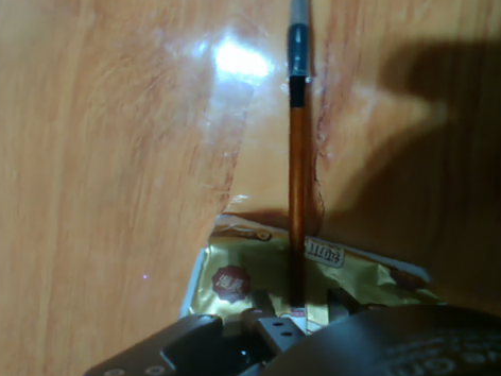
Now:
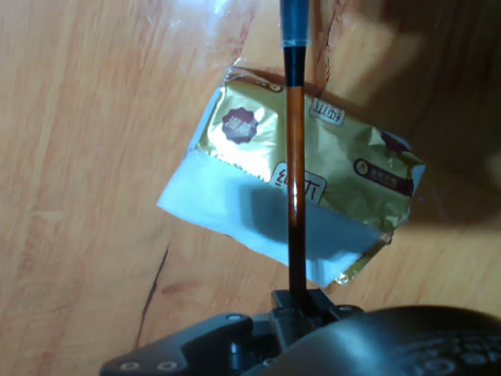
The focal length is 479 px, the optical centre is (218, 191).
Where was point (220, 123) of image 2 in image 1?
[210, 284]
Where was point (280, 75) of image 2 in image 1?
[273, 217]
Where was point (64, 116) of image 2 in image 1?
[61, 284]
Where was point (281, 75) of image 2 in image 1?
[274, 217]
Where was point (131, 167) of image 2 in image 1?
[134, 328]
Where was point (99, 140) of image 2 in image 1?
[98, 304]
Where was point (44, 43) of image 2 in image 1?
[35, 216]
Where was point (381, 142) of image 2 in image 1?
[391, 281]
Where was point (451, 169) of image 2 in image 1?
[484, 290]
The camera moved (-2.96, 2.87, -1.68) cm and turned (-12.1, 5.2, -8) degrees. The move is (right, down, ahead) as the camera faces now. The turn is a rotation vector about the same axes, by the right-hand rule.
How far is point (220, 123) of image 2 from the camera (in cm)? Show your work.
Same point in image 1: (210, 284)
Lens distortion: small
Corrected for the turn = (210, 284) rotated by (12.1, -5.2, 8) degrees = (161, 177)
Parallax in x = 161 - 220 = -59 px
Pixels from centre = 161 - 218 = -57 px
Depth = (focal length · move right - pixels from centre · move ahead) / parallax = (479 · (-2.96) - (-57) · (-1.68)) / (-59) = (-1417.84 - 95.76) / (-59) = -1513.6 / (-59) = 25.7 cm
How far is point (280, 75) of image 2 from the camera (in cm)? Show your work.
Same point in image 1: (273, 217)
Lens distortion: small
Corrected for the turn = (273, 217) rotated by (12.1, -5.2, 8) degrees = (233, 120)
Parallax in x = 233 - 280 = -47 px
Pixels from centre = 233 - 218 = 15 px
Depth = (focal length · move right - pixels from centre · move ahead) / parallax = (479 · (-2.96) - 15 · (-1.68)) / (-47) = (-1417.84 - (-25.2)) / (-47) = -1392.64 / (-47) = 29.6 cm
